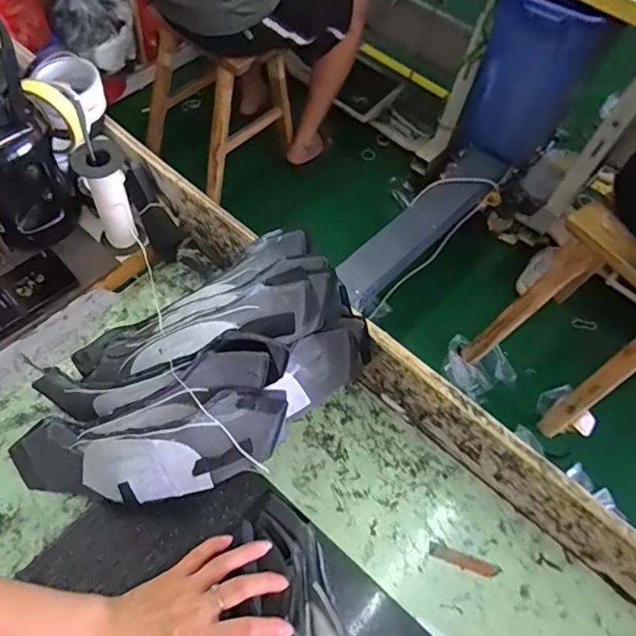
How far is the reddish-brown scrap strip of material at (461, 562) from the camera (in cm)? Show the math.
Edges: (429, 546), (497, 575)
True span: about 7.9 cm
Span in pixels = sqrt((497 - 429)^2 + (575 - 546)^2) = 74 px
Focal length: about 520 px
Distance = focal length * true span / span in pixels = 520 * 7.9 / 74 = 55.5 cm
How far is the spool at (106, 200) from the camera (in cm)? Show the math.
Edges: (80, 147), (131, 253)
True span: about 14.5 cm
Span in pixels = sqrt((131 - 80)^2 + (253 - 147)^2) = 118 px
Distance = focal length * true span / span in pixels = 520 * 14.5 / 118 = 63.9 cm
